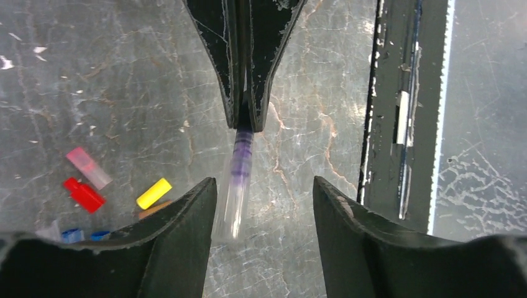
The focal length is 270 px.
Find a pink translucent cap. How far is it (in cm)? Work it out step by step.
Pixel: (82, 161)
Endpoints: (72, 150), (105, 185)
Apparent size = sqrt((105 - 72)^2 + (185 - 150)^2) = 48 px
Real size: about 3.9 cm
Distance = focal length * real size / apparent size = 270 * 3.9 / 48 = 21.9 cm
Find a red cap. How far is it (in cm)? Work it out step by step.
Pixel: (88, 198)
Endpoints: (67, 179), (98, 207)
Apparent size = sqrt((98 - 67)^2 + (207 - 179)^2) = 42 px
Real size: about 3.4 cm
Distance = focal length * real size / apparent size = 270 * 3.4 / 42 = 21.9 cm
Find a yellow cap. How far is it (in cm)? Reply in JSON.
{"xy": [160, 189], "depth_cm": 24.5}
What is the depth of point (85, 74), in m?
0.228
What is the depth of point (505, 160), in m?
0.422
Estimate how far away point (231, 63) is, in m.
0.105
